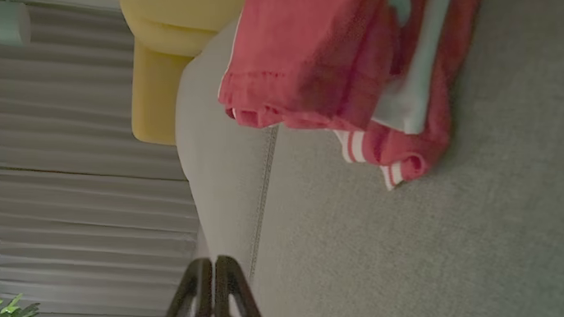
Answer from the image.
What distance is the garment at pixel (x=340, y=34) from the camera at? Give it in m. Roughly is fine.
0.15 meters from the camera.
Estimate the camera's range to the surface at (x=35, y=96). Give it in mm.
About 3260 millimeters.
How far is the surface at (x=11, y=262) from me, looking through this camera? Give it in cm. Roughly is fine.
Somewhere near 338 centimeters.
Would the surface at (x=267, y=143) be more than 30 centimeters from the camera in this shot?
yes
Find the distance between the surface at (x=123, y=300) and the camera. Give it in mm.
Around 3728 millimeters.
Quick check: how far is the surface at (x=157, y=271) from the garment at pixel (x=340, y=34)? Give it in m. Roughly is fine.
Looks like 4.00 meters.
